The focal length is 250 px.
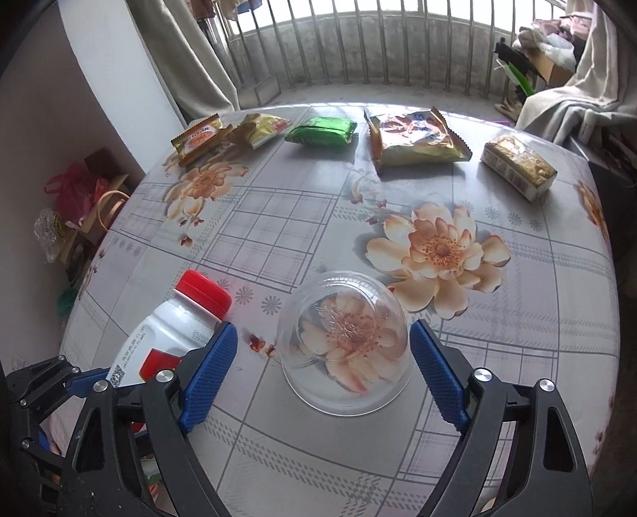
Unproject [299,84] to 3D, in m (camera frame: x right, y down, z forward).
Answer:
(-0.165, -1.400, 1.644)

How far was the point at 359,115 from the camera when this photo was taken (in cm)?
25.9

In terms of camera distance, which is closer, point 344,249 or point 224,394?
point 224,394

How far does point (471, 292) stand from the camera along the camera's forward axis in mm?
130

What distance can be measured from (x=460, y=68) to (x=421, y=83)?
331 millimetres

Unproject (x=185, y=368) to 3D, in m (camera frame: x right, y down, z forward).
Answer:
(-0.048, 0.039, 0.073)

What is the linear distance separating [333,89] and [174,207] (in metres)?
1.720

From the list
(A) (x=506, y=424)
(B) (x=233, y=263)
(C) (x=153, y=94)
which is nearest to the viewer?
(A) (x=506, y=424)

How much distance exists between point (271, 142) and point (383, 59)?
1701mm

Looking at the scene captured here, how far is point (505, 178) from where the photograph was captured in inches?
6.78

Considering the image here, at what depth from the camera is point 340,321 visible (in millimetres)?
138

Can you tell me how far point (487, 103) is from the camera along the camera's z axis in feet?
3.853

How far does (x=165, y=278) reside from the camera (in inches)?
7.06

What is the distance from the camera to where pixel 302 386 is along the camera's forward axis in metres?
0.121

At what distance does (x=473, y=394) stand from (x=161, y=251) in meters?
0.245

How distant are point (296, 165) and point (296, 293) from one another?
13.0 cm

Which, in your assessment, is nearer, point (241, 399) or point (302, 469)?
point (302, 469)

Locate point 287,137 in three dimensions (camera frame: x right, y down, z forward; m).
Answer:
(-0.033, -0.129, 0.241)

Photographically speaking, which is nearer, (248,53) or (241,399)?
(241,399)

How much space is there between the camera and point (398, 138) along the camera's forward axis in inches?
7.71

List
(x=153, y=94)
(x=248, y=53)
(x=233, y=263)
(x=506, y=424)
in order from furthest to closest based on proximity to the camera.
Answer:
(x=248, y=53) → (x=153, y=94) → (x=233, y=263) → (x=506, y=424)

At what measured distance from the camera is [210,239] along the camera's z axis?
0.192 m

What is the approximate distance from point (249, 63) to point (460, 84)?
1.651 meters
